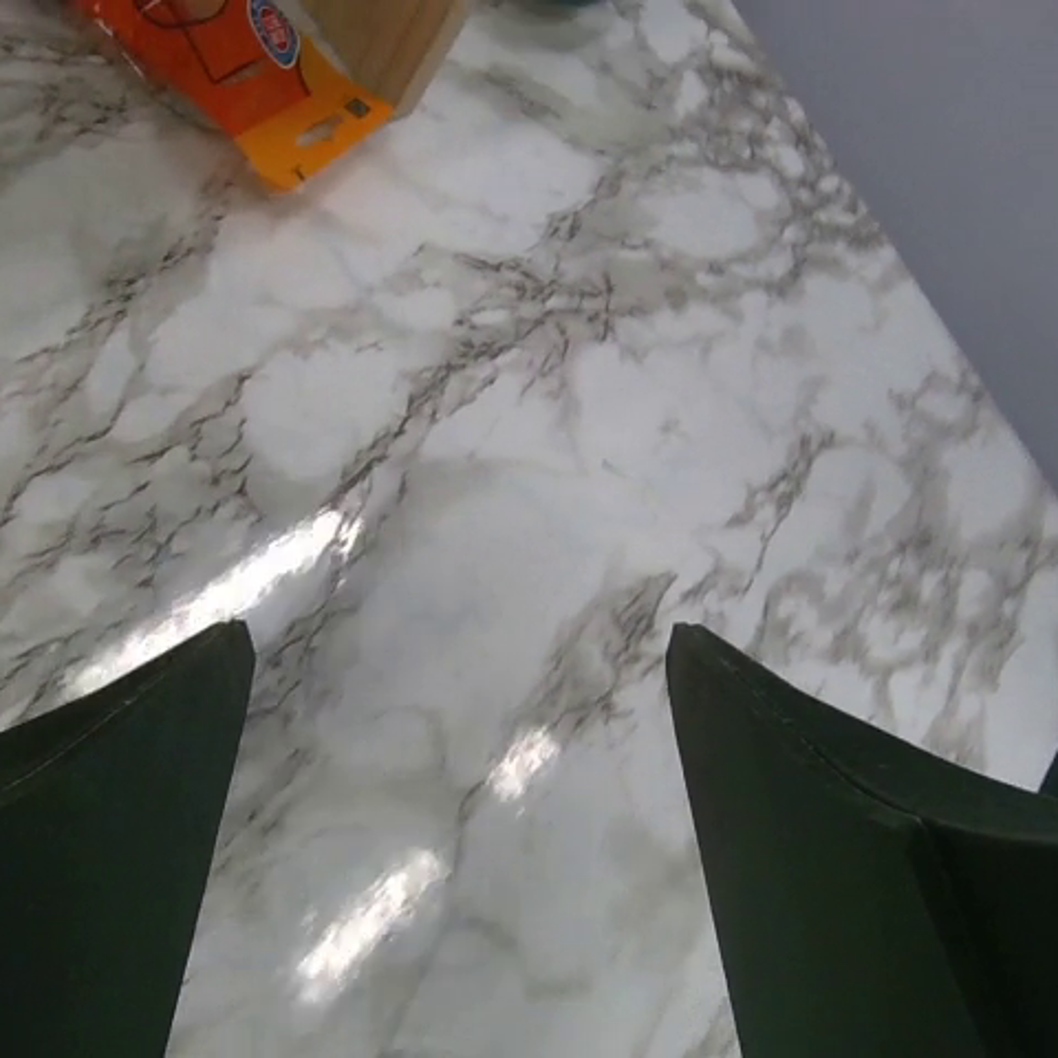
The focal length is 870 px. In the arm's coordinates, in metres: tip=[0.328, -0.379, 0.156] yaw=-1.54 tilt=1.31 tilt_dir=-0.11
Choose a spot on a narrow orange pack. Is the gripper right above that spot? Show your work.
Narrow orange pack: pixel (232, 56)
Where the gripper would land: (276, 754)
Offset right in the image ~ -0.046 m
Offset up in the image ~ 0.219 m
Image right, in the arm's axes = (cos(yaw), sin(yaw)) = (cos(-1.54), sin(-1.54)) = (0.031, -1.000)
Image up, in the arm's axes = (-sin(yaw), cos(yaw)) = (1.000, 0.031)
Move = offset right * image right + offset up * image up = -0.046 * (0.031, -1.000) + 0.219 * (1.000, 0.031) = (0.218, 0.053) m
Target = tip + move = (0.328, -0.379) + (0.218, 0.053) = (0.546, -0.326) m
Distance to move = sqrt(0.218**2 + 0.053**2) = 0.224 m
Lined up (within 0.02 m)? 0.224 >= 0.02, so no
